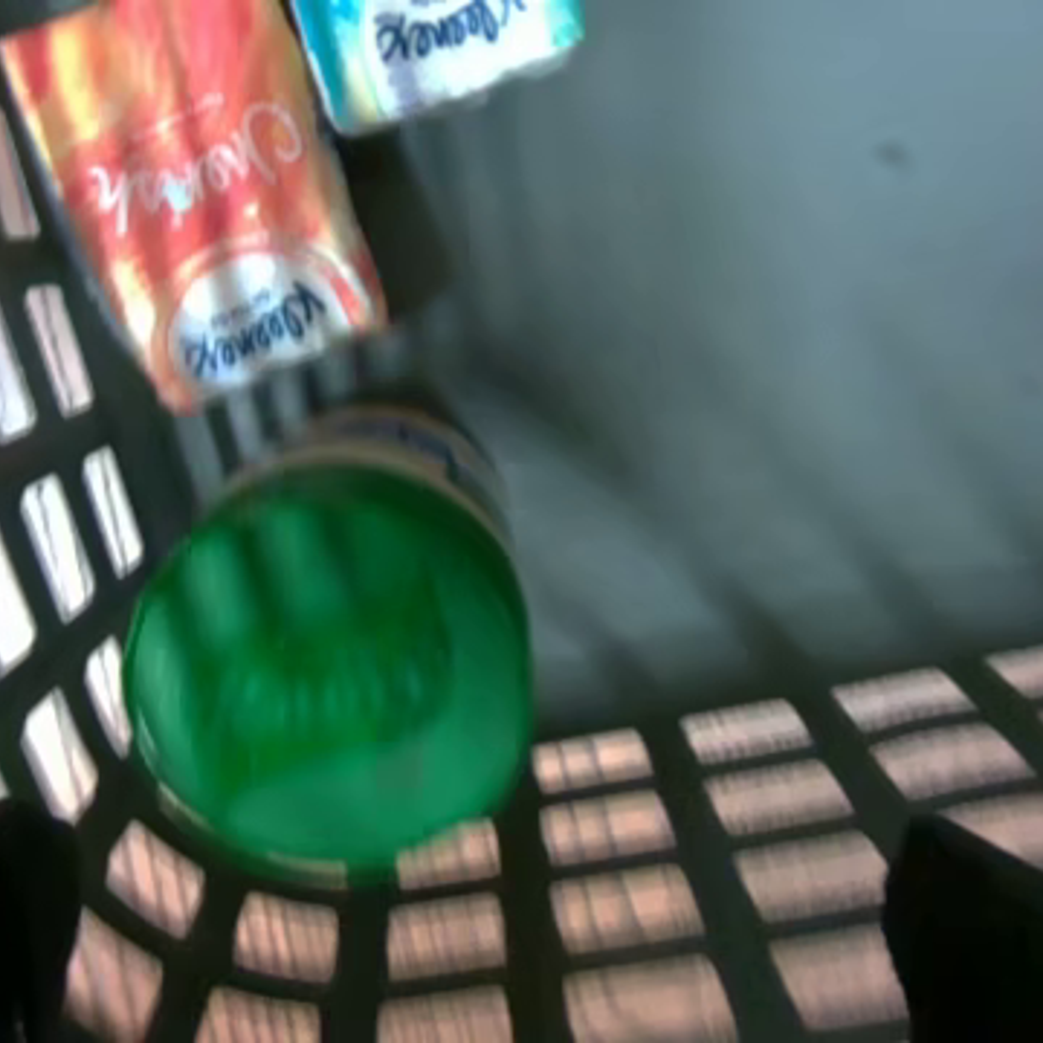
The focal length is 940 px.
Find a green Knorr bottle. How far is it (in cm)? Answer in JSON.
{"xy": [331, 667], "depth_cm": 14.5}
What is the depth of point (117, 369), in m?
0.207
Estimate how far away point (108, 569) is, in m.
0.193
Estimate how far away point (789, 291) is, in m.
0.211
